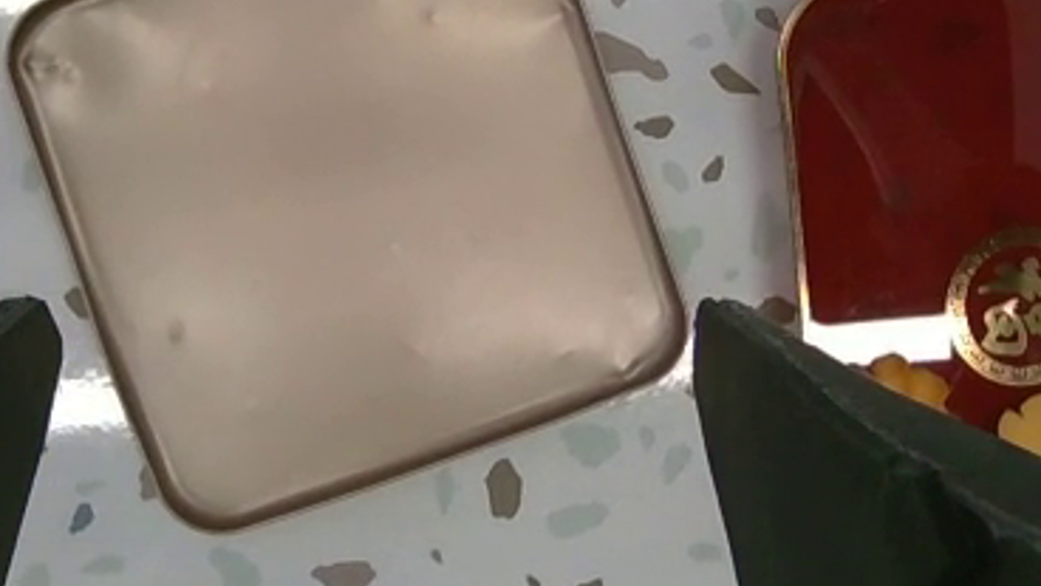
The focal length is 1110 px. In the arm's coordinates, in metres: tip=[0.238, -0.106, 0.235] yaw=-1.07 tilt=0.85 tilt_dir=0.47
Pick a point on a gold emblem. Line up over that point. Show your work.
Gold emblem: pixel (1025, 287)
Going straight down, the gripper lands at: (376, 215)
Error right in the picture: about 0.226 m
Error up in the picture: about -0.025 m
Picture right, in the arm's axes = (cos(yaw), sin(yaw)) = (cos(-1.07), sin(-1.07)) = (0.480, -0.877)
Picture up, in the arm's axes = (-sin(yaw), cos(yaw)) = (0.877, 0.480)
Move = error right * picture right + error up * picture up = 0.226 * (0.480, -0.877) + (-0.025) * (0.877, 0.480) = (0.087, -0.210) m
New position = tip + move = (0.238, -0.106) + (0.087, -0.210) = (0.325, -0.316) m
Length of the move = sqrt(0.087^2 + (-0.210)^2) = 0.227 m
Already lined up (within 0.02 m)? 0.227 >= 0.02, so no
